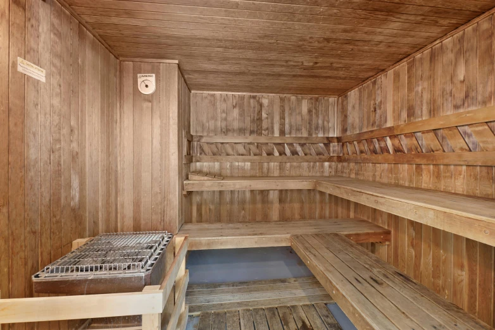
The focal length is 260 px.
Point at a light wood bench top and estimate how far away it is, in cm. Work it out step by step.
Location: (276, 232)
Opposite edges: (178, 234), (388, 230)
Size in pixels = √((388 − 178)² + (234 − 230)²) = 210 px
Physical size ≈ 170.0 cm
Distance = focal length × physical size ÷ size in pixels = 260 × 170.0 ÷ 210 = 210.5 cm
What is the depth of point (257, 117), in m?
2.62
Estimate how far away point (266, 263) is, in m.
2.59
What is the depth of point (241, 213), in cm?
257.8
